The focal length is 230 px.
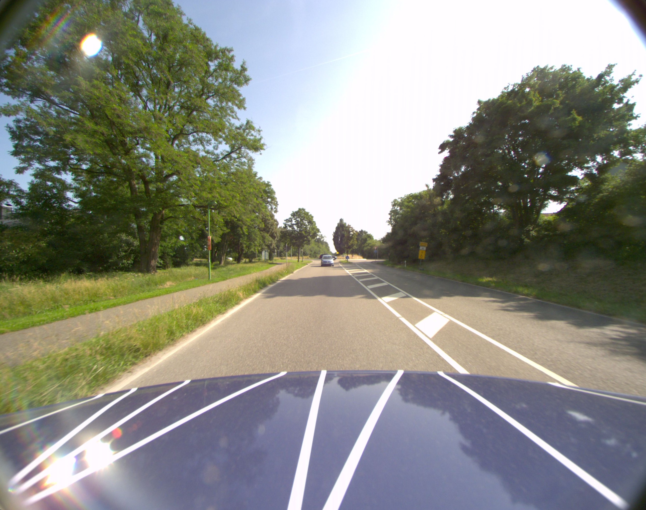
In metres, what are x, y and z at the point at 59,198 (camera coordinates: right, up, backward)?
(-21.32, 4.72, -18.26)

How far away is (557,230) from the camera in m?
14.0

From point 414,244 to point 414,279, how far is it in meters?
19.3

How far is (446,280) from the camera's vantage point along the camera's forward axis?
15.2 metres

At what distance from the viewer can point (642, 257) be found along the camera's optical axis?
944 cm

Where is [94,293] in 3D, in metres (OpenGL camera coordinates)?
(-8.23, -1.31, -8.11)

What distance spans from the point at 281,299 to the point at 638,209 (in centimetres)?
1634

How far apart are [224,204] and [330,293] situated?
974cm

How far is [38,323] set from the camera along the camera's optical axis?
5898mm

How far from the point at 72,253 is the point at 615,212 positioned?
30.9 metres

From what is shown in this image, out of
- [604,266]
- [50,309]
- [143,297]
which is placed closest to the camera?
[50,309]

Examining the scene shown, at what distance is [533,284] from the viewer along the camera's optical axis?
38.4ft

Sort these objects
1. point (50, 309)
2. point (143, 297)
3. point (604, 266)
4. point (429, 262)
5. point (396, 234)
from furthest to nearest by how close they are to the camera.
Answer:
point (396, 234) > point (429, 262) > point (604, 266) > point (143, 297) > point (50, 309)

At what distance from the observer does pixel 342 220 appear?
219ft

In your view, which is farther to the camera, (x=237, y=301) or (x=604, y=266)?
(x=604, y=266)

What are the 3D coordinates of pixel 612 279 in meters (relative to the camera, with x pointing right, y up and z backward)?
(11.52, -0.89, -9.08)

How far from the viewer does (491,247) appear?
18575 mm

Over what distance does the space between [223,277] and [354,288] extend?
1096 cm

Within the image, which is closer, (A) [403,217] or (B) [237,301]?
(B) [237,301]

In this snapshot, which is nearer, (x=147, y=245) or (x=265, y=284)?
(x=265, y=284)

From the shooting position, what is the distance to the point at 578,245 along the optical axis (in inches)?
467

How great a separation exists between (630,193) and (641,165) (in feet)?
6.94

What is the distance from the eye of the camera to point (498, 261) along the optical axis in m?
17.2
